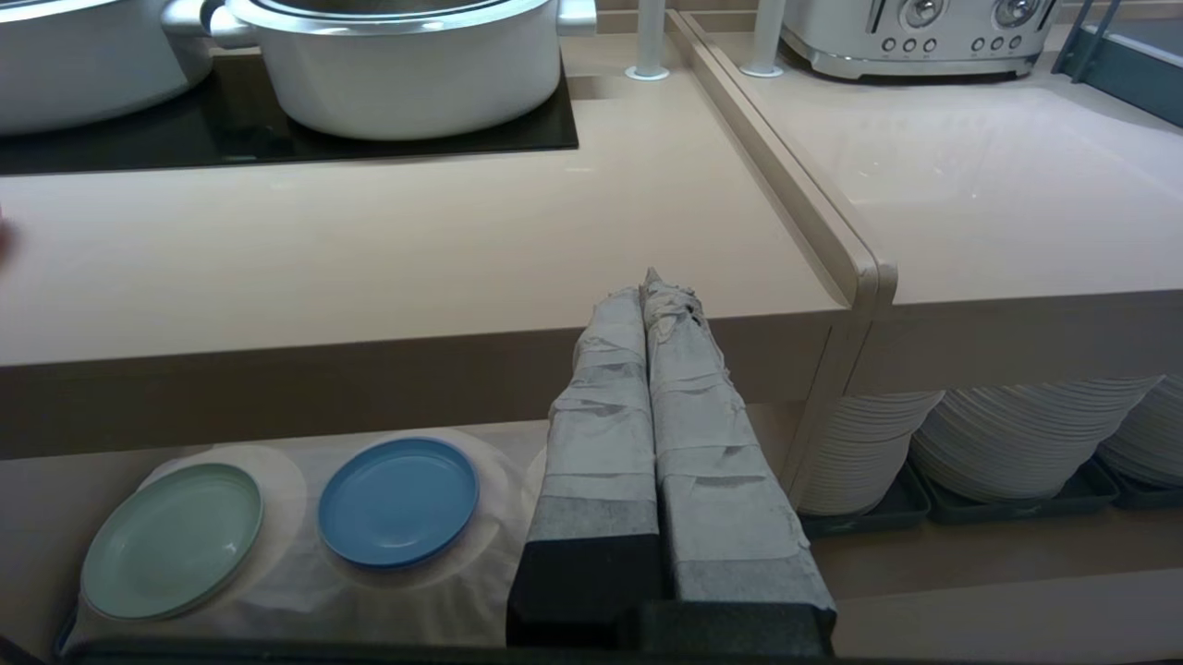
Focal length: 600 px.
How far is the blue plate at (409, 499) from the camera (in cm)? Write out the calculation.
Actual span ≈ 19.2 cm
Endpoints: (319, 529), (477, 477)
Span in pixels = √((477 − 319)² + (529 − 477)²) = 166 px
Distance from the camera = focal length × actual span ÷ span in pixels = 600 × 19.2 ÷ 166 = 69.4 cm
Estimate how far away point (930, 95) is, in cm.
69.3
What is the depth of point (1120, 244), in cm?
45.1
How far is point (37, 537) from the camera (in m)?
0.657
